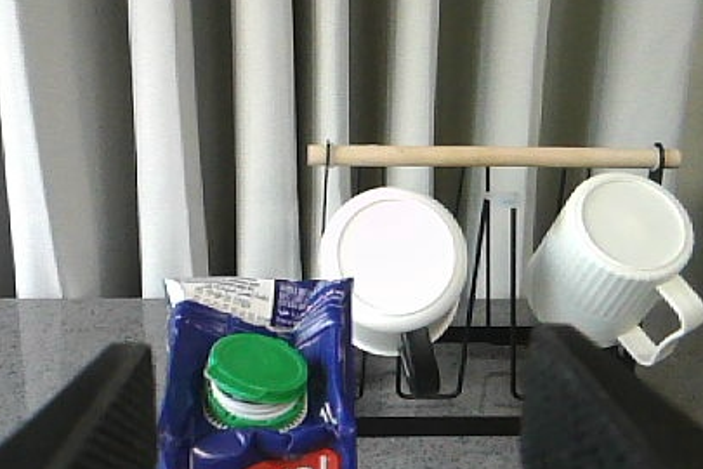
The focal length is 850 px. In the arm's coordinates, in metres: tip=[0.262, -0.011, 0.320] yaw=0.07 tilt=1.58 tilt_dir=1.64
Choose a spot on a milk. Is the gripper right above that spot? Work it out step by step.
Milk: pixel (259, 462)
Going straight down, the gripper lands: below the picture
Error right in the picture ~ -0.022 m
Error up in the picture ~ 0.103 m
Picture right, in the arm's axes = (cos(yaw), sin(yaw)) = (cos(0.07), sin(0.07)) = (0.998, 0.070)
Picture up, in the arm's axes = (-sin(yaw), cos(yaw)) = (-0.070, 0.998)
Move = error right * picture right + error up * picture up = -0.022 * (0.998, 0.070) + 0.103 * (-0.070, 0.998) = (-0.029, 0.101) m
Goal = tip + move = (0.262, -0.011) + (-0.029, 0.101) = (0.233, 0.090) m
Length of the move = sqrt((-0.029)**2 + 0.101**2) = 0.105 m
Lined up (within 0.02 m)? 0.105 >= 0.02, so no
